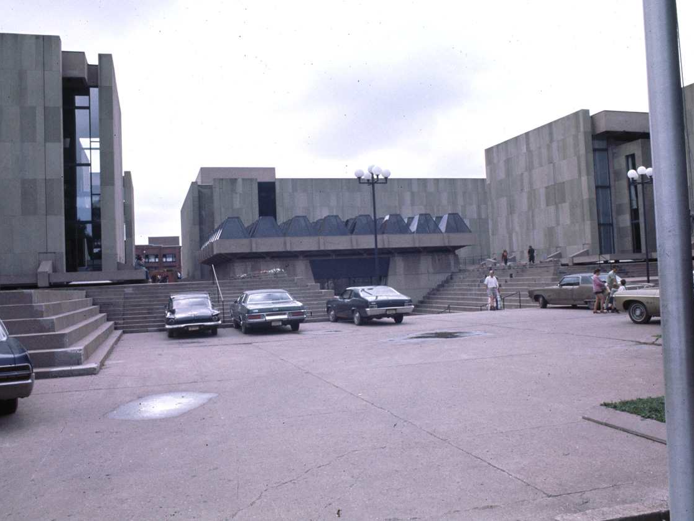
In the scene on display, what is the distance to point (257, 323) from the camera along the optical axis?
17783 mm

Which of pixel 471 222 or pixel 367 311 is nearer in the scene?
pixel 367 311

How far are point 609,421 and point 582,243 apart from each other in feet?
136

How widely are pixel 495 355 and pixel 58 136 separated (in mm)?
27101

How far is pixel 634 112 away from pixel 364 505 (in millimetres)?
48871

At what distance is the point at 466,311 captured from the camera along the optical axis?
29.7 m

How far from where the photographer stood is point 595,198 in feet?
145

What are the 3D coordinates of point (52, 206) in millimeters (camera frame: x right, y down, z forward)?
(-15676, -2877, 28856)

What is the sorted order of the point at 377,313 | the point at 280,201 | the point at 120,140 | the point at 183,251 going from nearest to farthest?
1. the point at 377,313
2. the point at 120,140
3. the point at 280,201
4. the point at 183,251

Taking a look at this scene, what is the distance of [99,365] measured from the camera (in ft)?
36.0

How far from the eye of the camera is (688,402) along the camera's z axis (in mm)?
3107

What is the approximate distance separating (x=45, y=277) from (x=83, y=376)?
815 inches

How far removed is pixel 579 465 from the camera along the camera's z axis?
185 inches

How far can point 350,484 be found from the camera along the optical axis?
4.36 metres

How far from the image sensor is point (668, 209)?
124 inches

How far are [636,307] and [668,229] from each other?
14.2m

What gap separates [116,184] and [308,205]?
27855 millimetres

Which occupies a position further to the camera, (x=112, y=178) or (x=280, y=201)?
(x=280, y=201)

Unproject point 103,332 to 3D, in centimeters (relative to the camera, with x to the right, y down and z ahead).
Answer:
(-710, 209, 1585)

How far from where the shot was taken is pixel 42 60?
1137 inches

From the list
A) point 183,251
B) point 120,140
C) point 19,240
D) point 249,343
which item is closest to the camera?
point 249,343

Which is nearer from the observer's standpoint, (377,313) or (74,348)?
(74,348)

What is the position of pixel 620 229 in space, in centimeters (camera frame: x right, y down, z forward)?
(2178, -247, 4477)
